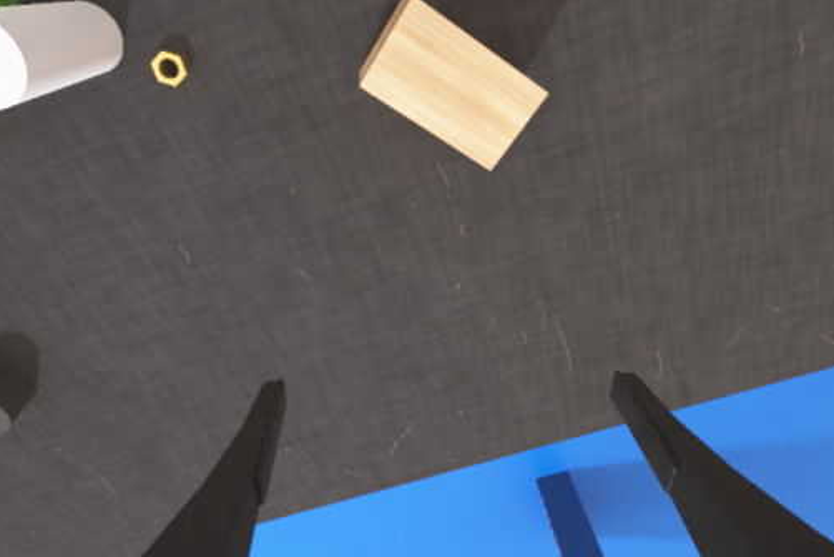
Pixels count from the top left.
Which side would I find the cylinder @ x=19, y=50 on relative to my fingers, left or right?
a: right
b: left
b
How far from the tips of my gripper is the block @ x=449, y=82?
a: 142 millimeters
b: 246 millimeters
c: 82 millimeters
a
Tell me how to nudge the arm so it's aiming right at the nut @ x=161, y=70.
a: right 108 millimeters and up 37 millimeters
b: left 108 millimeters and down 37 millimeters
c: left 108 millimeters and up 37 millimeters
d: right 108 millimeters and down 37 millimeters
c
What is the separation between the fingertips and point x=758, y=256?
a: 139 millimeters
b: 279 millimeters
b
How far across, left or right, is point x=831, y=88 from the jaws?
a: right 206 millimeters
b: left 206 millimeters
a
Estimate how much forward motion is left before the fingertips draw level with point x=831, y=88.
a: 108 millimeters
b: 181 millimeters
b
